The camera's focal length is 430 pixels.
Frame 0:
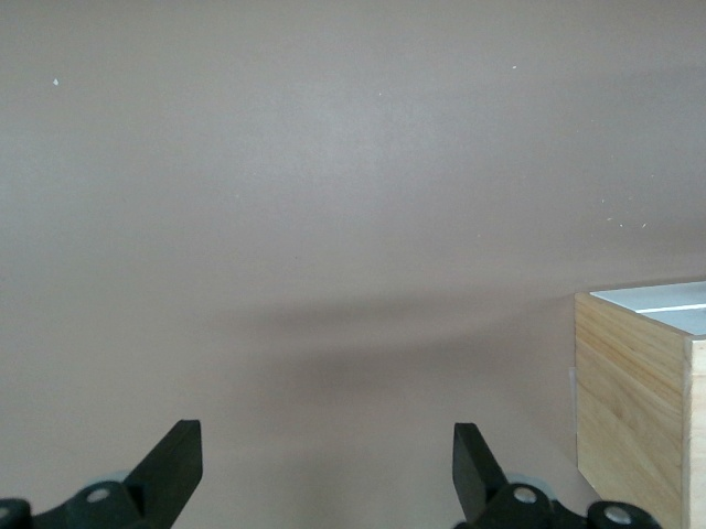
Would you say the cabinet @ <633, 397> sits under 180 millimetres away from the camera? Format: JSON {"result": false}
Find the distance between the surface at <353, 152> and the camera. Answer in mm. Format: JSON {"result_mm": 527}
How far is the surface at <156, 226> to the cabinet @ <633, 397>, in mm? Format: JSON {"result_mm": 591}
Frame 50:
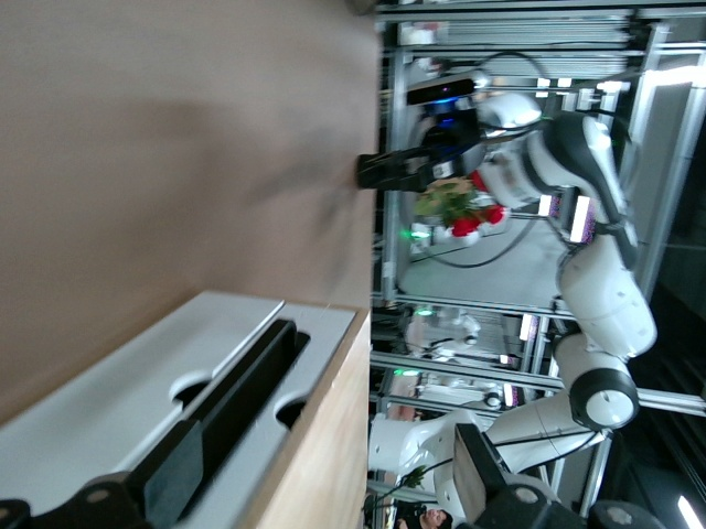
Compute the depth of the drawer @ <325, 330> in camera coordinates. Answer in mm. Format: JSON {"result_mm": 404}
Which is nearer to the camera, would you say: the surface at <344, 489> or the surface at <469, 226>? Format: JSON {"result": "surface at <344, 489>"}
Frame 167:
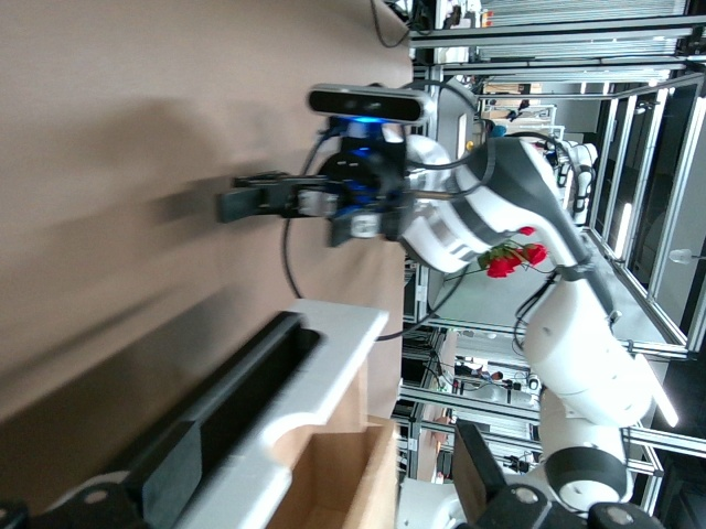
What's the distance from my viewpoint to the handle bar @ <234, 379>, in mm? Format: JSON {"result_mm": 233}
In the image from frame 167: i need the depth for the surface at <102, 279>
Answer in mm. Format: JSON {"result_mm": 311}
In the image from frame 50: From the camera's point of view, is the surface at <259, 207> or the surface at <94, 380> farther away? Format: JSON {"result": "surface at <259, 207>"}
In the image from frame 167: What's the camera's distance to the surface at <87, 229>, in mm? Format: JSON {"result_mm": 295}
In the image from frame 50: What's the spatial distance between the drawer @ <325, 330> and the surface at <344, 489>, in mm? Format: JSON {"result_mm": 159}
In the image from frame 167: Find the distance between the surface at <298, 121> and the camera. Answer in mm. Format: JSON {"result_mm": 581}
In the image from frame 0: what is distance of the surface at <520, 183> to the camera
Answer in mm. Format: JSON {"result_mm": 530}
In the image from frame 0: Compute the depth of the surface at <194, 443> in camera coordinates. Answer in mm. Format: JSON {"result_mm": 147}
